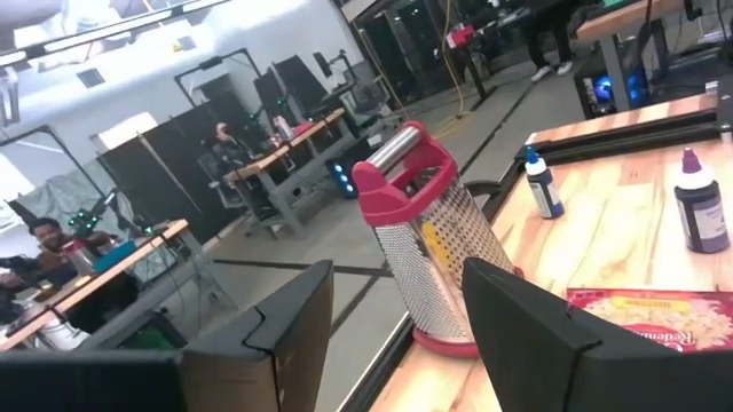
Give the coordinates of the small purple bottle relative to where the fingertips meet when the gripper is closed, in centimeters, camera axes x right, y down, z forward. (32.2, -4.0, 26.3)
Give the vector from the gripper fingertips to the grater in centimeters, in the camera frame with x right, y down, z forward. (4.2, -1.6, 26.5)
